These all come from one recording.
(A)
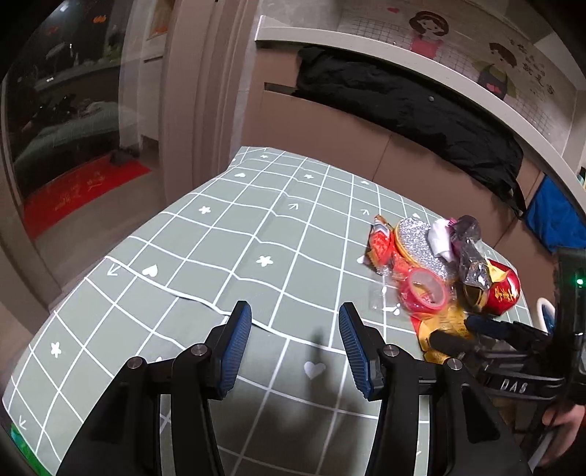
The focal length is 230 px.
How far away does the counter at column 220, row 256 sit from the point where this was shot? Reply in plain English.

From the lens, the counter at column 220, row 256 is about 19.4 cm away.

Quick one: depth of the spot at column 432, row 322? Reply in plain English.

The photo places the spot at column 432, row 322 at a depth of 18.3 cm.

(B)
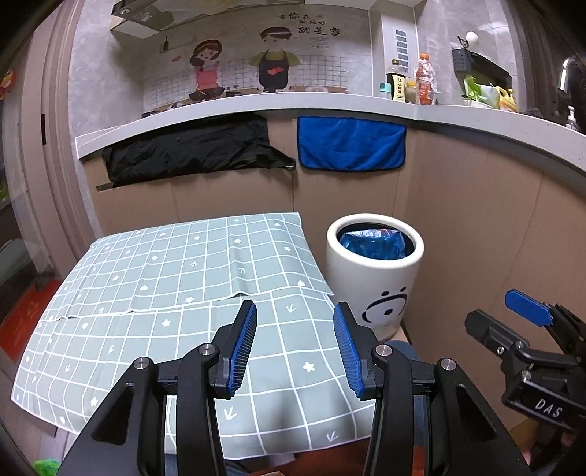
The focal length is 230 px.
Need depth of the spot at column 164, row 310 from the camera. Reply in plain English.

The z-distance from the camera to the spot at column 164, row 310 is 31.0 cm.

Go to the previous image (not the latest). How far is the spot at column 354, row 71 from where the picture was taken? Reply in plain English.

The estimated depth of the spot at column 354, row 71 from the camera is 45.0 cm.

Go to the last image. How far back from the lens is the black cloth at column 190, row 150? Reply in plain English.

In camera coordinates, the black cloth at column 190, row 150 has a depth of 63.1 cm.

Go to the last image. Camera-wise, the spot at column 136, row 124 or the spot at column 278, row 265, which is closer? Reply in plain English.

Of the two, the spot at column 136, row 124 and the spot at column 278, row 265, the one nearest the camera is the spot at column 278, row 265.

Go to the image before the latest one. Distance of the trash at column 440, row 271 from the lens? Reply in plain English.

The depth of the trash at column 440, row 271 is 22.1 cm.

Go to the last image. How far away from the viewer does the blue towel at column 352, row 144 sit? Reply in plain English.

The camera is separated from the blue towel at column 352, row 144 by 63.1 cm.

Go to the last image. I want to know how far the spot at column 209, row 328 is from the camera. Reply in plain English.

The range from the camera to the spot at column 209, row 328 is 28.6 cm.

